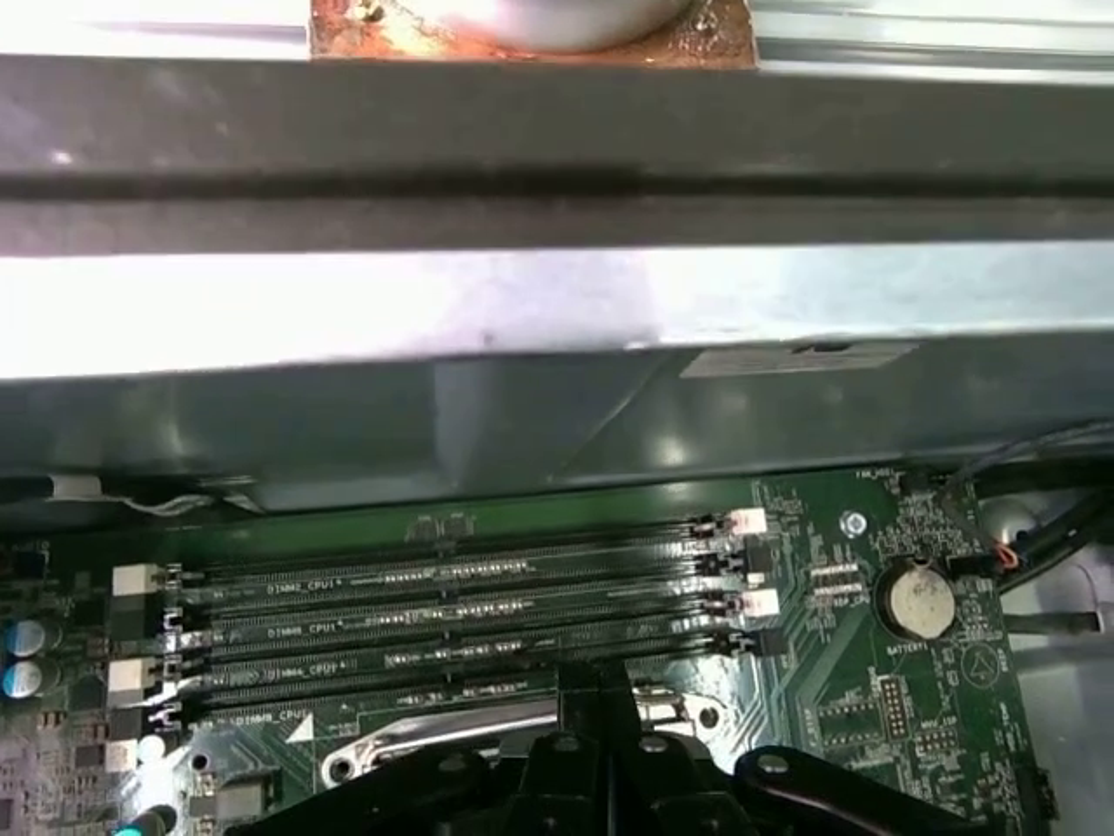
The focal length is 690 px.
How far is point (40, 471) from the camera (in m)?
0.121
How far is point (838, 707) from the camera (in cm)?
18.9
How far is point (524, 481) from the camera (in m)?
0.172
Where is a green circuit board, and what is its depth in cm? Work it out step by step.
Pixel: (923, 714)
Opposite edges: (44, 653), (1008, 651)
Span in the image = √((1008 - 44)² + (653 - 651)²) = 964 px
Actual span ≈ 25.7 cm
Depth = focal length · actual span / span in the image = 690 · 25.7 / 964 = 18.4 cm
